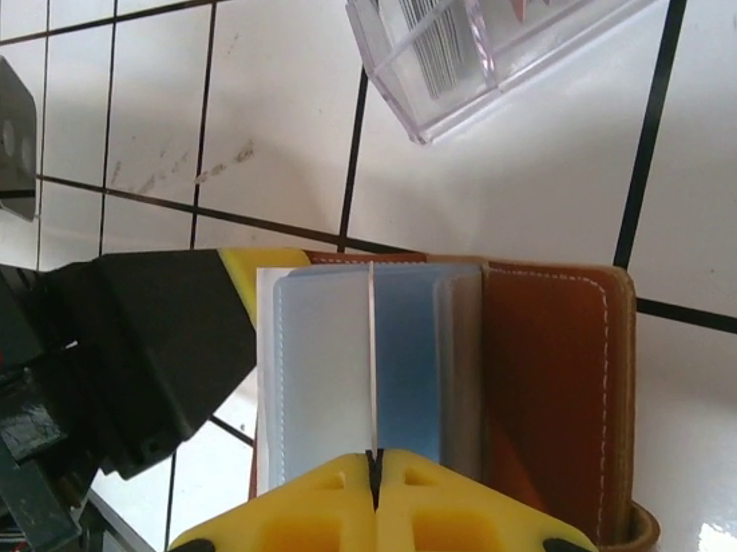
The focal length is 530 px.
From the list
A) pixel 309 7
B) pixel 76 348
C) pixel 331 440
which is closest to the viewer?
pixel 331 440

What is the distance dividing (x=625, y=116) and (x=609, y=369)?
6.9 cm

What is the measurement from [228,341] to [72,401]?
44 mm

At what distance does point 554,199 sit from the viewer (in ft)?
0.502

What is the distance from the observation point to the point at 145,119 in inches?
11.56

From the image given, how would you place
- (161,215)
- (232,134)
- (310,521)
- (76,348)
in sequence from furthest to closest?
(161,215) → (232,134) → (76,348) → (310,521)

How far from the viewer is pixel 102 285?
0.149m

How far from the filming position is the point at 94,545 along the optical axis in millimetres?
337

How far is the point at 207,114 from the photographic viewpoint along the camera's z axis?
0.841 ft

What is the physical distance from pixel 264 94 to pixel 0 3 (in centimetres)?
35.3

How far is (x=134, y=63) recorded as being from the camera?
299 millimetres

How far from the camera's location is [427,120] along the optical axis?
174mm

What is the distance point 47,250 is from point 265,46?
10.16 inches

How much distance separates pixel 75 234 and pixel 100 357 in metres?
0.240

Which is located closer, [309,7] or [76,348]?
[76,348]

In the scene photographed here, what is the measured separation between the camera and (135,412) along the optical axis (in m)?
0.153

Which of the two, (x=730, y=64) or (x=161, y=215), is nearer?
(x=730, y=64)

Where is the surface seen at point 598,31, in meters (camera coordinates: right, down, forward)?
(0.062, -0.066, 0.144)

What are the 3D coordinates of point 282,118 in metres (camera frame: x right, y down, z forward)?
(-0.036, -0.066, 0.224)

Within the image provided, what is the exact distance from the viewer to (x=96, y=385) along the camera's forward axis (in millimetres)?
151

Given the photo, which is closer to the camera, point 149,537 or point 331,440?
point 331,440

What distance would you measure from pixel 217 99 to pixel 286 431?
18.8 centimetres

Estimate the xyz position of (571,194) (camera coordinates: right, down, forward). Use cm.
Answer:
(5.8, -2.3, 15.0)
